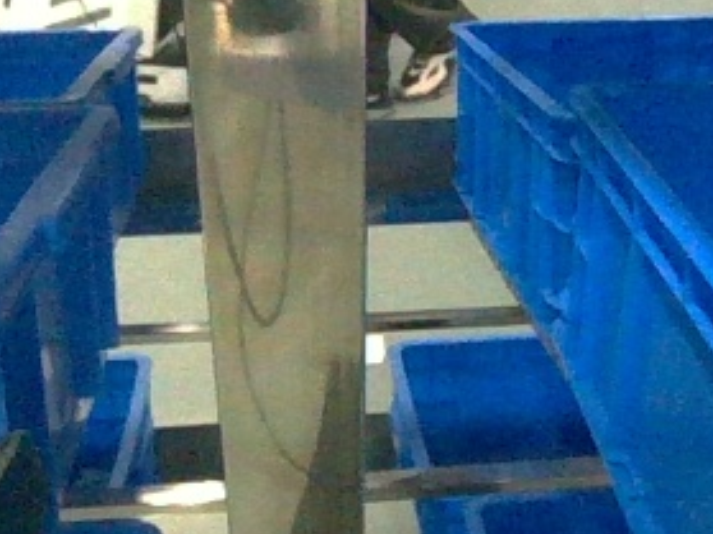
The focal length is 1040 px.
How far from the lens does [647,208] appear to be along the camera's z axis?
0.47 meters

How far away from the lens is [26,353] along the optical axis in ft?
1.46

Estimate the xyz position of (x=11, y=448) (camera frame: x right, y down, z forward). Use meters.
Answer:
(-0.032, 0.017, 0.099)

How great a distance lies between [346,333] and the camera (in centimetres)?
24.9

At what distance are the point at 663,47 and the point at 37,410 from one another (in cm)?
78.9

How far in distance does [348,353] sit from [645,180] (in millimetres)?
273

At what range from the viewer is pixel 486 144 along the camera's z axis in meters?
0.87

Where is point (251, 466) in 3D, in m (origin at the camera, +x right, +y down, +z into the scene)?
(-0.027, 0.051, 0.268)

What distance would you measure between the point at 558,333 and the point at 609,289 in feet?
0.32

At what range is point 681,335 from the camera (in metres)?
0.44

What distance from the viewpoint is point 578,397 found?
0.60 m

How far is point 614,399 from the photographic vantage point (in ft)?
1.81

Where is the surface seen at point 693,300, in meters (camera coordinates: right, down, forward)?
(0.138, 0.013, 0.419)

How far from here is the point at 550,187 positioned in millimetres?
665

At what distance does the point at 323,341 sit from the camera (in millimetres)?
249
